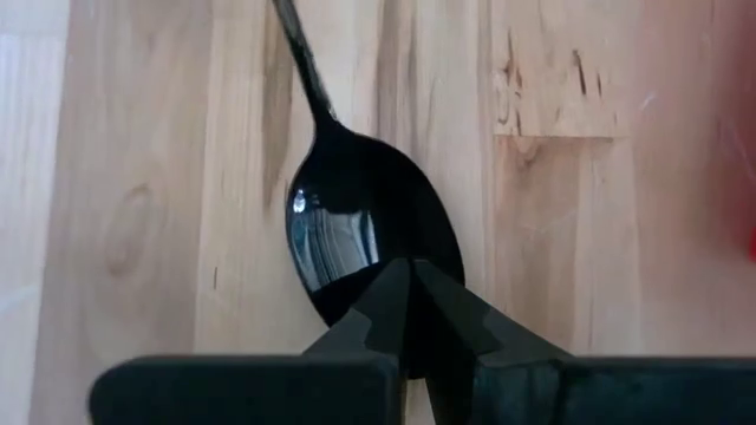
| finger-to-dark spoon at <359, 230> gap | 2 centimetres |
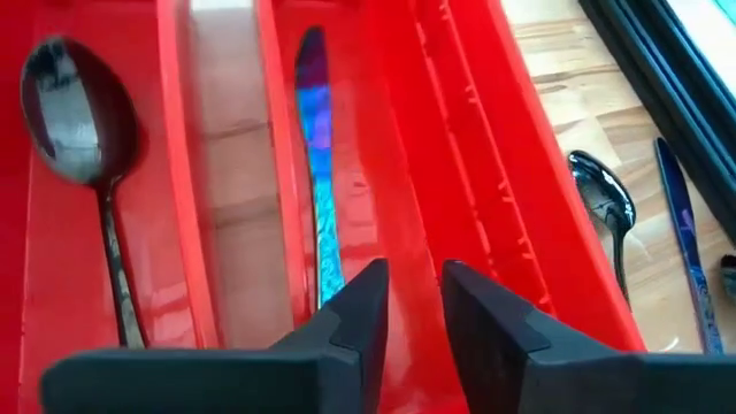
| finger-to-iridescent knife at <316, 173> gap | 11 centimetres |
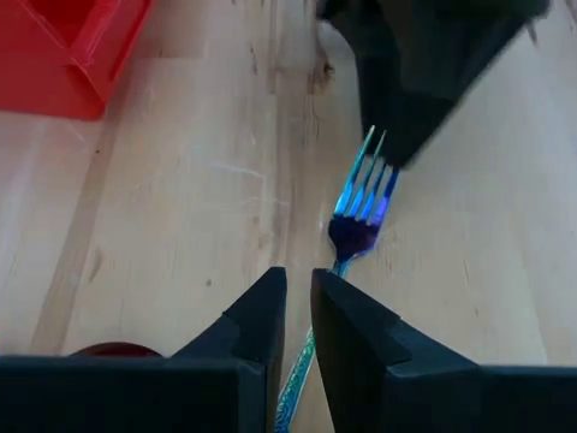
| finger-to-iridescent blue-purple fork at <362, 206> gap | 10 centimetres |
